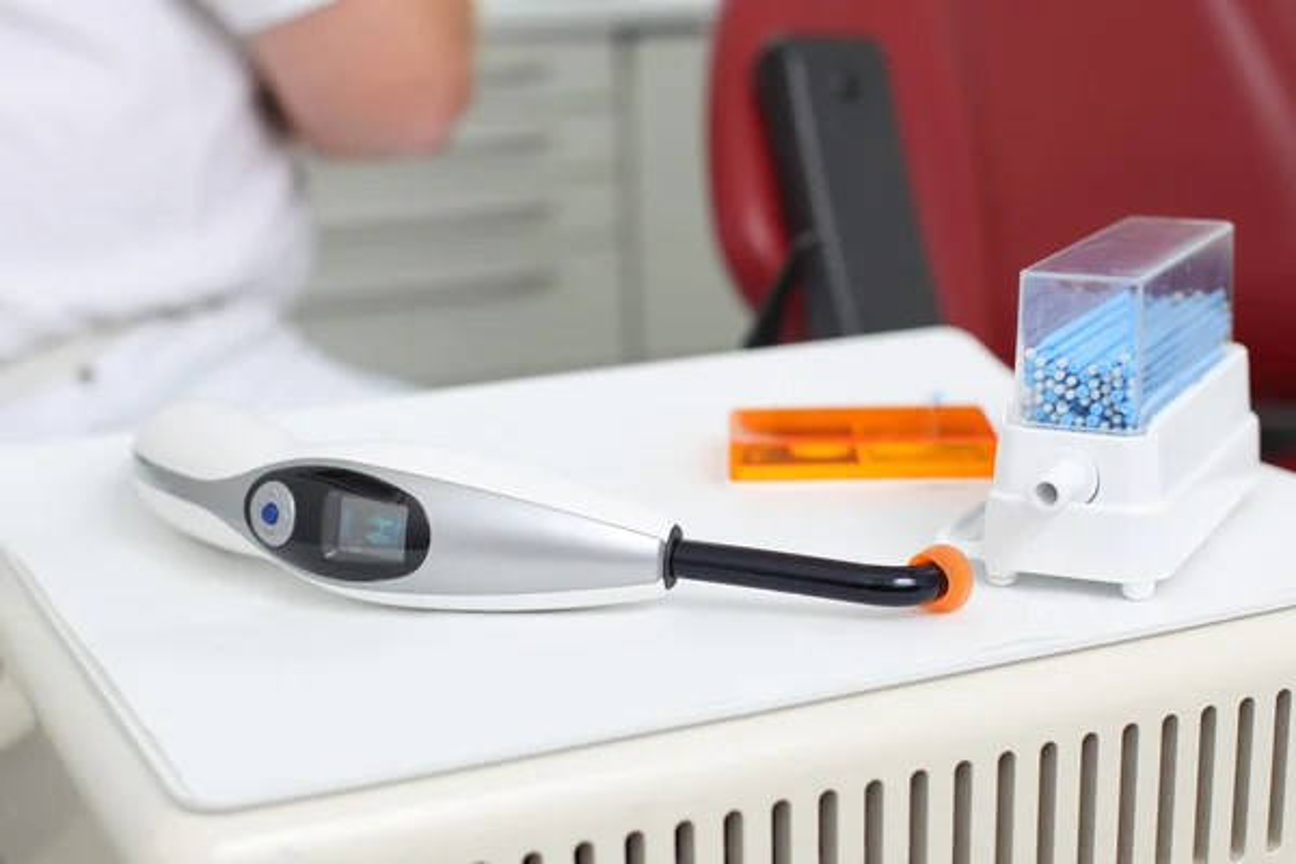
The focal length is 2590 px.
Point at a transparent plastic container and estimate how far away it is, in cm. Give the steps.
Location: (1122, 322)
Edges: (1016, 417), (1232, 225)
Size in the image = sqrt((1232 - 1016)^2 + (417 - 225)^2) = 289 px
True size ≈ 8.7 cm
Distance = focal length * true size / size in the image = 2590 * 8.7 / 289 = 78.0 cm
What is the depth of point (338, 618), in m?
0.77
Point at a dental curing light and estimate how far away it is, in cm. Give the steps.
Location: (465, 525)
Edges: (135, 474), (957, 603)
Size in the image = sqrt((957 - 135)^2 + (603 - 474)^2) = 832 px
True size ≈ 24.8 cm
Distance = focal length * true size / size in the image = 2590 * 24.8 / 832 = 77.2 cm
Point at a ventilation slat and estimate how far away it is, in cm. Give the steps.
Location: (1281, 774)
Edges: (1275, 849), (1286, 690)
Size in the image = sqrt((1286 - 1275)^2 + (849 - 690)^2) = 159 px
True size ≈ 4.8 cm
Distance = focal length * true size / size in the image = 2590 * 4.8 / 159 = 78.2 cm
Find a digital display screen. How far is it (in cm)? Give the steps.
Location: (370, 530)
Edges: (335, 517), (405, 538)
Size in the image = sqrt((405 - 335)^2 + (538 - 517)^2) = 73 px
True size ≈ 2.2 cm
Distance = focal length * true size / size in the image = 2590 * 2.2 / 73 = 78.1 cm
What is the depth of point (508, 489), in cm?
77.0
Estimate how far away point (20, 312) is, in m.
1.11
